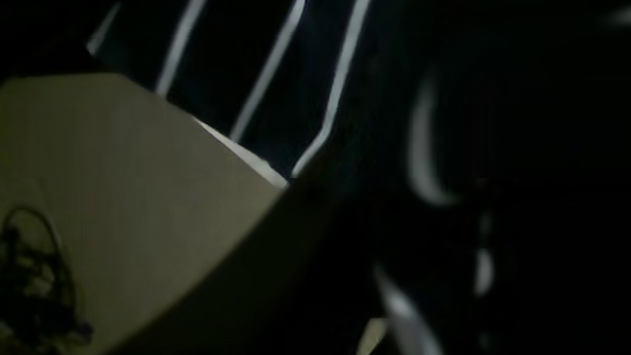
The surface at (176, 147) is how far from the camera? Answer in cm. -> 128.0cm
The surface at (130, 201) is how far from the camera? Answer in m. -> 1.427m
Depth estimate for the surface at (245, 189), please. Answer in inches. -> 47.8in
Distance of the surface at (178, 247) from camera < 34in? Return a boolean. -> False
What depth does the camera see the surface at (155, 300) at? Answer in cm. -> 150.5cm
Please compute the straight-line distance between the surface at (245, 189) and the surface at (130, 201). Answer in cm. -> 33.8cm
